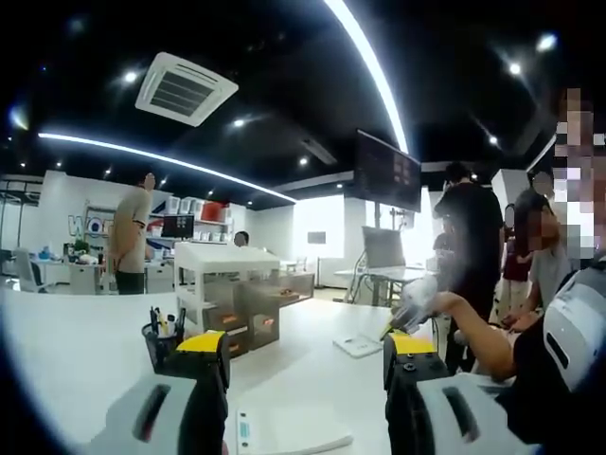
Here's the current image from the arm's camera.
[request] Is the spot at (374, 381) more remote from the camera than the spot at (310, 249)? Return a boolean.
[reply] false
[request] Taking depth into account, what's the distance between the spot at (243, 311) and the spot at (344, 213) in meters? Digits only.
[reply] 4.93
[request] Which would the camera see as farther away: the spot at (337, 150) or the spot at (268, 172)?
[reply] spot at (268, 172)
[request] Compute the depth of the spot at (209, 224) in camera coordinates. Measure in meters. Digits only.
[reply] 4.94
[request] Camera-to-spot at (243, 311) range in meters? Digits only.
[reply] 0.40
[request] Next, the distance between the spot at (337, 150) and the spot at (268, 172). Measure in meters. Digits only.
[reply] 1.74
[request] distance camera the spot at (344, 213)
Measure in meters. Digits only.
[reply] 5.12
